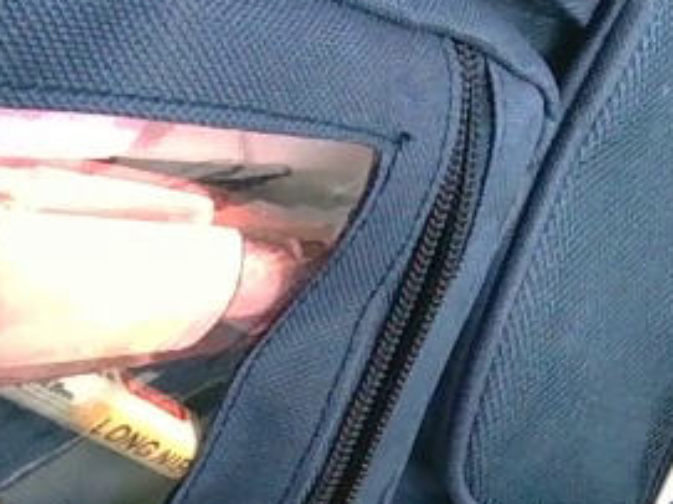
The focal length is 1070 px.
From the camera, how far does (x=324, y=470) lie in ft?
0.633

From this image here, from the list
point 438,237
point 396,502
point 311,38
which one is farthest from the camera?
point 396,502

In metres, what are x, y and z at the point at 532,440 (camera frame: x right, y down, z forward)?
(0.047, 0.045, 0.250)

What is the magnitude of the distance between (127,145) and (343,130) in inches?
1.32

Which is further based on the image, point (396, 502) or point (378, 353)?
point (396, 502)

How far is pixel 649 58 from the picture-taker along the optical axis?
8.49 inches

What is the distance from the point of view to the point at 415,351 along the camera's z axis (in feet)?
0.620

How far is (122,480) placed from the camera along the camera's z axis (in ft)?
0.545

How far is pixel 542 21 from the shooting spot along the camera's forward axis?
199 millimetres

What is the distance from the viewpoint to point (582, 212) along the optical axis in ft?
0.737

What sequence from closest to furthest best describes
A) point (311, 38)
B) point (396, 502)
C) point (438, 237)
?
point (311, 38), point (438, 237), point (396, 502)

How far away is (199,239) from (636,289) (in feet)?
0.474

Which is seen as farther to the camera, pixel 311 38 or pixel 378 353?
pixel 378 353

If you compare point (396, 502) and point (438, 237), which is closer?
point (438, 237)

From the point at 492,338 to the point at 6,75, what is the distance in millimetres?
135

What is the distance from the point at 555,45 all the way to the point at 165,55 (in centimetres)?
10.6

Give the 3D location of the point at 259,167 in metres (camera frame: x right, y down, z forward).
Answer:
(-0.010, -0.011, 0.141)

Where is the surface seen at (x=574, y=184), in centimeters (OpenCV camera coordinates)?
(4.9, -1.3, 21.8)

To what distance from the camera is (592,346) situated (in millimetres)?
249

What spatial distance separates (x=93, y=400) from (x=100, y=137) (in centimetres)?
4.7

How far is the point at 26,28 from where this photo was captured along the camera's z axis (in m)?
0.105

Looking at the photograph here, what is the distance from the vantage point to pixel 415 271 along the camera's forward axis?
0.595 ft
